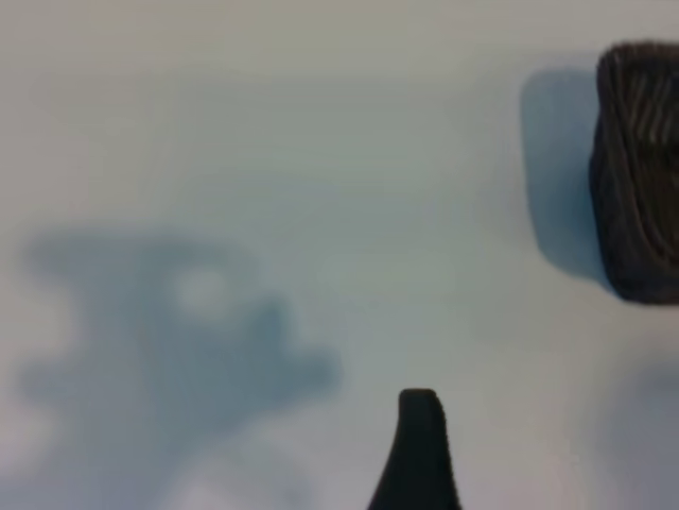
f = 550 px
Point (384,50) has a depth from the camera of sixty centimetres.
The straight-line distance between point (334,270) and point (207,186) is fourteen centimetres.
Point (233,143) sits fifty-three centimetres from the camera.
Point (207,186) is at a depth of fifty-one centimetres.
